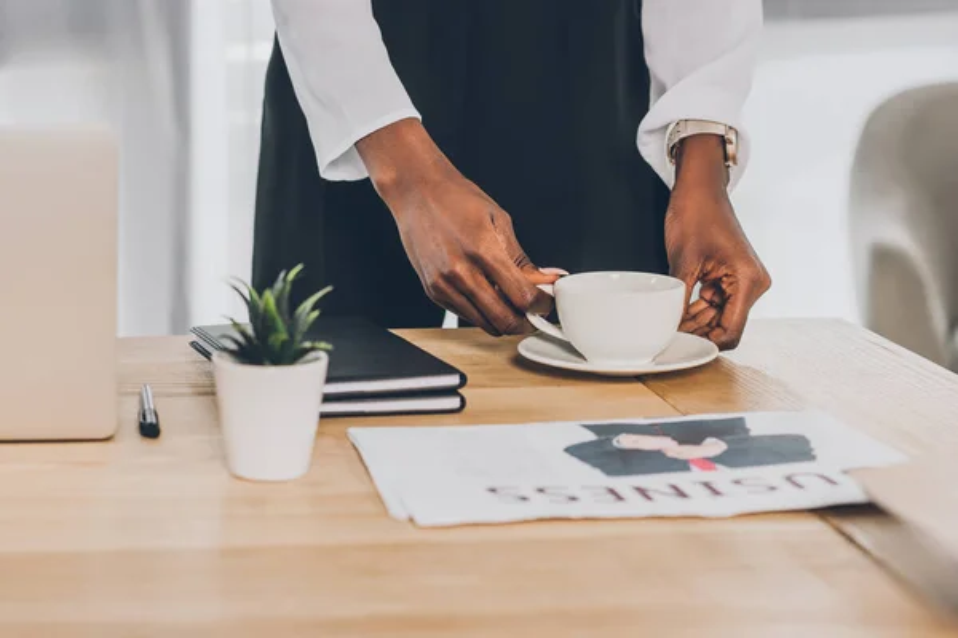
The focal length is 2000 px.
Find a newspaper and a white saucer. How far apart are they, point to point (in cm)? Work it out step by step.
Newspaper: pixel (617, 469), depth ≈ 129.9 cm
White saucer: pixel (663, 362), depth ≈ 160.0 cm
Gap in the image plane ≈ 8.5 cm
Depth gap = 160.0 − 129.9 = 30.1 cm
Distance = √(gap in the image plane² + depth gap²) = √(8.5² + 30.1²) = 31.3 cm
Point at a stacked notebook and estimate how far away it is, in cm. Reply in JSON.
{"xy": [369, 369], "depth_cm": 147.3}
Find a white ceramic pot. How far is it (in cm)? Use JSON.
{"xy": [269, 415], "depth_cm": 129.4}
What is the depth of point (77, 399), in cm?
138.1
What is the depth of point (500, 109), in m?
2.082
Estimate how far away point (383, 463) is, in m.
1.319
